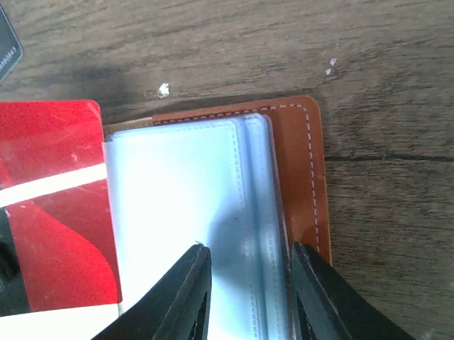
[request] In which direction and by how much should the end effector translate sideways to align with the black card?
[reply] 118 millimetres to the left
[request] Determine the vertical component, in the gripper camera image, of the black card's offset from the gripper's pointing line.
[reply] 53 millimetres up
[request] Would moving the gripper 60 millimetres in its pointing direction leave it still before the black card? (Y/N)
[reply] Y
